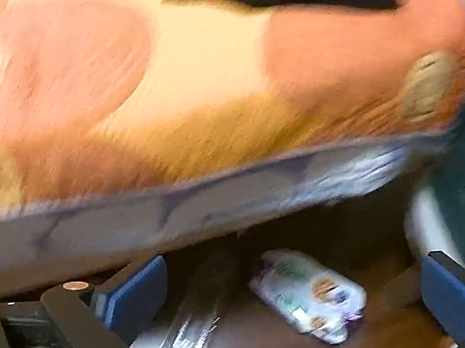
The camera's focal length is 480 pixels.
Q: Which half of the photo should I crop off to keep the part of the orange flowered cover @ (110, 78), left or right? Return JSON.
A: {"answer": "right"}
Q: If the robot kept only the right half of the image, would the part of the orange flowered cover @ (110, 78) still be visible? Return JSON.
A: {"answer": "no"}
